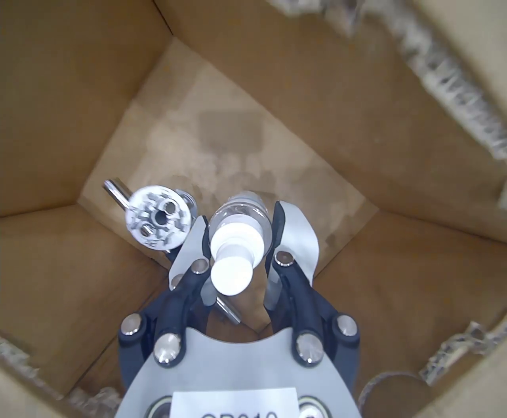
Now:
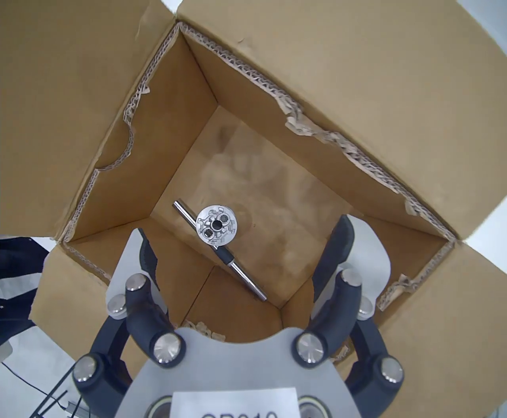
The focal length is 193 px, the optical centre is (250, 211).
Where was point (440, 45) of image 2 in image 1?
out of view
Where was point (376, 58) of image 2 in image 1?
out of view
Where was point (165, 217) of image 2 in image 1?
[98, 202]
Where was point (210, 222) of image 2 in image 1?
[148, 213]
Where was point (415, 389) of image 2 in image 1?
out of view
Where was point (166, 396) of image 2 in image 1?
on the gripper
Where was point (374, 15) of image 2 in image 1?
out of view
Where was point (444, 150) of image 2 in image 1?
out of view
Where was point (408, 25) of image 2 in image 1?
out of view
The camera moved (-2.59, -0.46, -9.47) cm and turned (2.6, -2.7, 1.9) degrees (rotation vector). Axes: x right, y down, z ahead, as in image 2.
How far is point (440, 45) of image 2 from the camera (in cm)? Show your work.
In image 1: out of view, so can't triangulate
Depth by eye ≈ 11.6 cm
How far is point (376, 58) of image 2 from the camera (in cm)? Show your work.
In image 1: out of view, so can't triangulate
Depth by eye ≈ 12.5 cm
